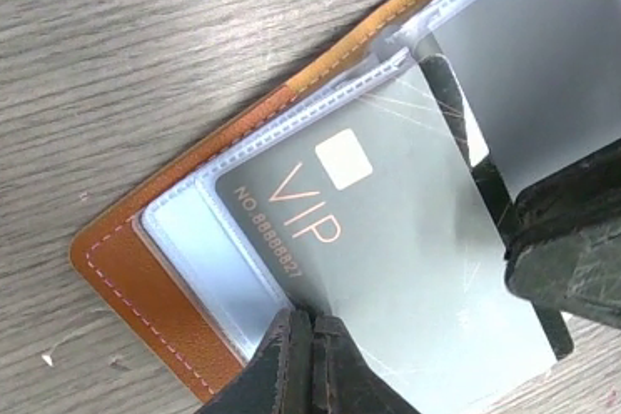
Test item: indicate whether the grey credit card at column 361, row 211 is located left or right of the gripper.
Right.
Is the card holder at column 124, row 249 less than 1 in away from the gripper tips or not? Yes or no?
No.
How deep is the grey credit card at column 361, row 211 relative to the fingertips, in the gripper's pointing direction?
17 mm.
